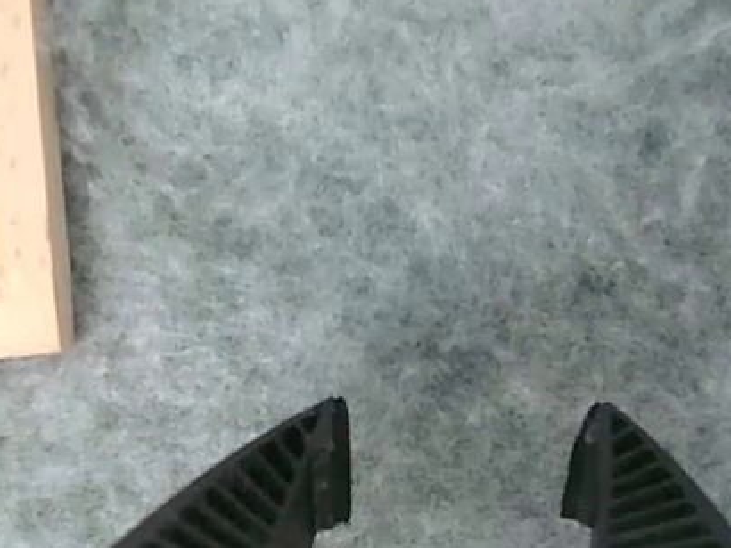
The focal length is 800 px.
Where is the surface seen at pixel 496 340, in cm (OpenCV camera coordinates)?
(2.4, 1.2, 14.8)

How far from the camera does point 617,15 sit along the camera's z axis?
14.8 centimetres

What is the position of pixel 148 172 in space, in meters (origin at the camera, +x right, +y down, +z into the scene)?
(-0.038, -0.018, 0.145)

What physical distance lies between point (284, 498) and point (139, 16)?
0.088 meters

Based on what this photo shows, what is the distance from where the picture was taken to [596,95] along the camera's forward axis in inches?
5.84

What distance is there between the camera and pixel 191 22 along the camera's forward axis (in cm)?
14.5

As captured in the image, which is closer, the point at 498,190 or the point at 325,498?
the point at 325,498

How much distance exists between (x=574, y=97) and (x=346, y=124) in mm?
43

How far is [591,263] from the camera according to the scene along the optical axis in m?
0.149

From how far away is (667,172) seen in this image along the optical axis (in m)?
0.149

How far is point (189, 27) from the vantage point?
145 millimetres

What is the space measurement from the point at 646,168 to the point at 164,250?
0.090 m

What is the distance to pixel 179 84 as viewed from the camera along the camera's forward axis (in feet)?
0.478

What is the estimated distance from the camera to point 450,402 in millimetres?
148

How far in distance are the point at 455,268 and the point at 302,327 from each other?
30mm

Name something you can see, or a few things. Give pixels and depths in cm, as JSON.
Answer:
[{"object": "wooden tray", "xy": [9, 134], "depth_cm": 13.6}]

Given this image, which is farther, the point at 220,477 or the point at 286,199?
the point at 286,199
